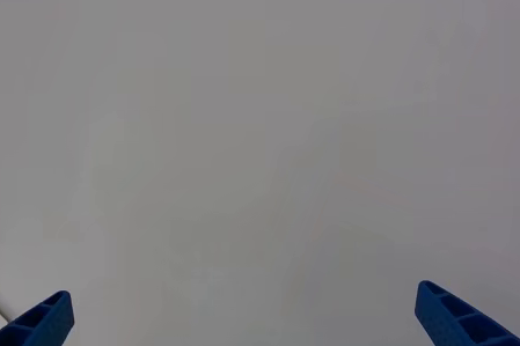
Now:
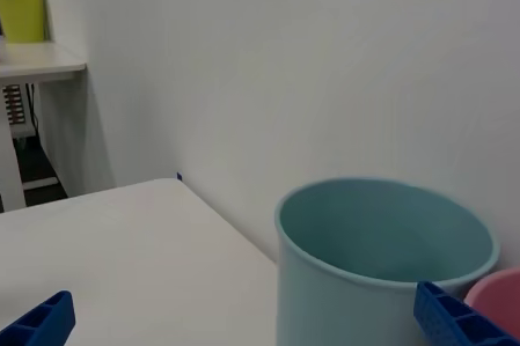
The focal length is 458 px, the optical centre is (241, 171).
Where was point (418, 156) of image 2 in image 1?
[296, 324]
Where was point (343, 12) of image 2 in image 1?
[156, 88]
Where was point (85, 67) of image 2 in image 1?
out of view
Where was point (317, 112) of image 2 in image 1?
[138, 232]
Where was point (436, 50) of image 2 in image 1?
[309, 167]
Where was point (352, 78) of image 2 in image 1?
[182, 190]
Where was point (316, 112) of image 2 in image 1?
[136, 232]
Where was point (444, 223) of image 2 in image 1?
out of view
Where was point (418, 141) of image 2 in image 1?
[294, 302]
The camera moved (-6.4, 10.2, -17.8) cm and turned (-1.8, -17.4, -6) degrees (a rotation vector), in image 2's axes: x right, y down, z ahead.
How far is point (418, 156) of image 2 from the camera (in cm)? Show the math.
Same point in image 1: (296, 324)
Lens distortion: small
Corrected for the turn = (296, 324) rotated by (1.8, 17.4, 6) degrees = (428, 333)
Parallax in y = 333 - 156 = 177 px
Pixels from centre = 333 - 171 = 162 px
Depth = (focal length * move down - pixels from centre * move ahead) / parallax = (458 * 10.2 - 162 * (-17.8)) / 177 = (4671.6 - (-2883.6)) / 177 = 7555.2 / 177 = 42.7 cm
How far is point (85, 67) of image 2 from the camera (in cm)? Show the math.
Same point in image 1: out of view, so can't triangulate
Depth by eye: about 156.0 cm
